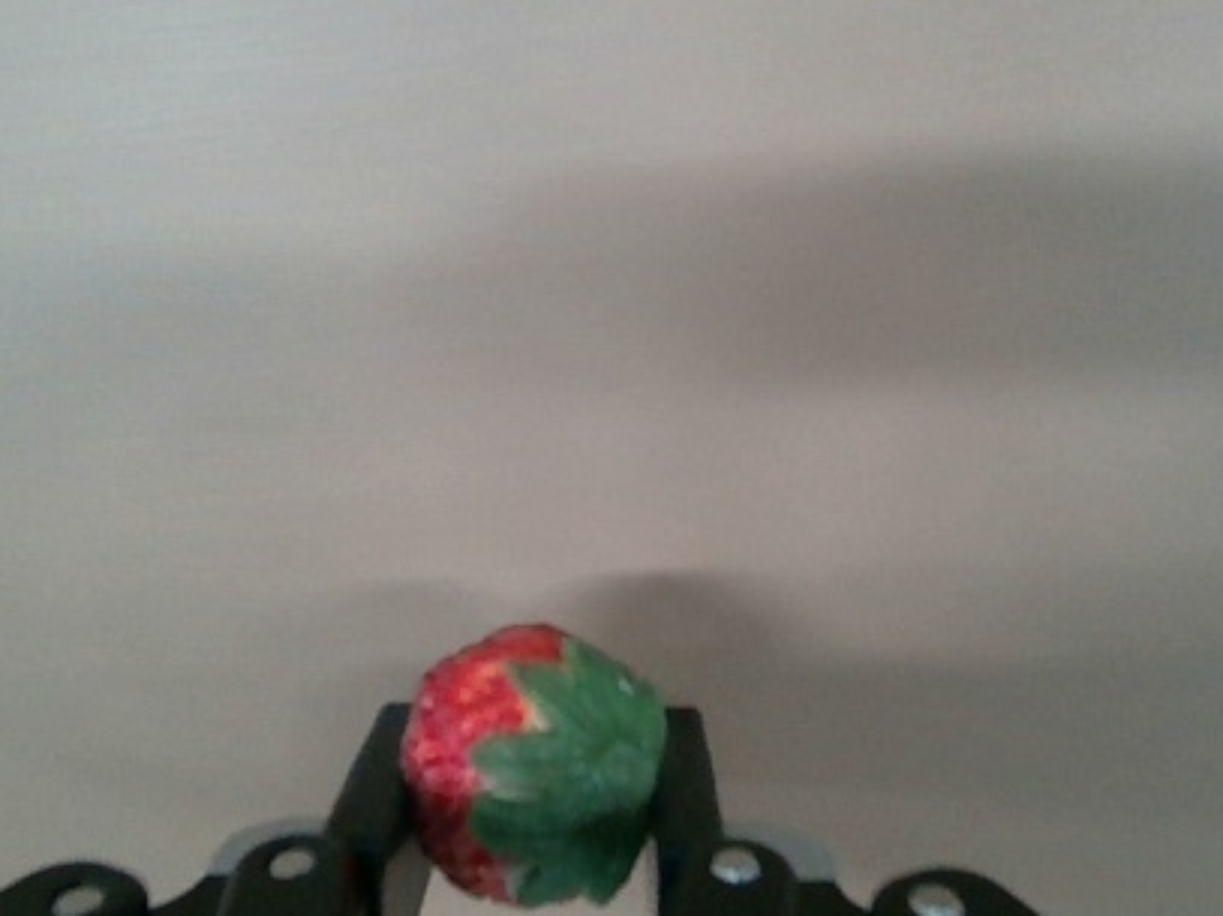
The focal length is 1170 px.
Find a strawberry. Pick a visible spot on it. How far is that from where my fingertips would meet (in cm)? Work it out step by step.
Where the fingertips would meet: at (547, 776), depth ≈ 16.4 cm
Strawberry: at (533, 740), depth ≈ 13.0 cm
Forward = object depth − fingertip depth = 13.0 − 16.4 = -3.4 cm
Right of the fingertips ≈ 0.1 cm
Down from the fingertips ≈ -1.7 cm
Total distance = √(forward² + right² + down²) = √((-3.4)² + 0.1² + (-1.7)²) = 3.8 cm
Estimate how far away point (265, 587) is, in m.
0.18
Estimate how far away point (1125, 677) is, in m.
0.17
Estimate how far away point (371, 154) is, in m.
0.17
